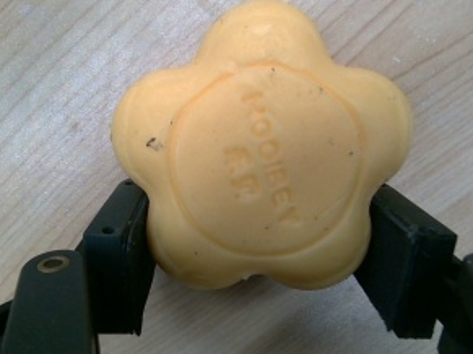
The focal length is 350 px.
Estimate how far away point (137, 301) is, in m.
0.074
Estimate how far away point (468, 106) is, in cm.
9.7
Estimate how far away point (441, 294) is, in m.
0.069
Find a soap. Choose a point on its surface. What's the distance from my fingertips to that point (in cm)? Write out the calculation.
Where the fingertips would meet: at (246, 201), depth: about 11.2 cm
Soap: at (260, 133), depth: about 6.0 cm
Forward = object depth - fingertip depth = 6.0 - 11.2 = -5.2 cm
Right of the fingertips: about -0.2 cm
Down from the fingertips: about -1.2 cm
Straight-line distance = sqrt(forward^2 + right^2 + down^2) = sqrt((-5.2)^2 + (-0.2)^2 + (-1.2)^2) = 5.3 cm
